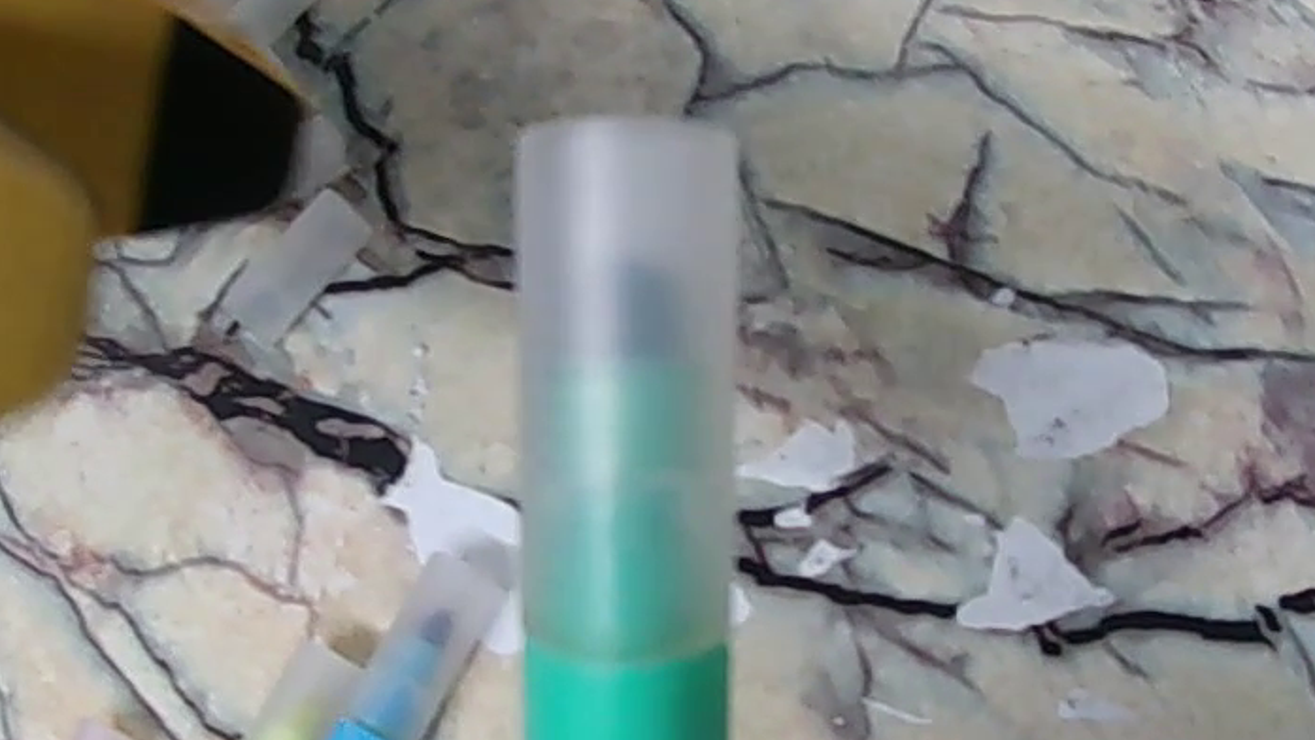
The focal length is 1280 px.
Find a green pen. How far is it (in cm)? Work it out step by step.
Position in the image: (629, 210)
Opposite edges: (527, 709), (725, 709)
Size in the image = 725 − 527 = 198 px
Actual size ≈ 1.3 cm
Distance = focal length × actual size / size in the image = 1280 × 1.3 / 198 = 8.4 cm
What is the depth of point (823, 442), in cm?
23.1
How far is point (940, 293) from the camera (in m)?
0.238
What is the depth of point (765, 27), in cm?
28.2
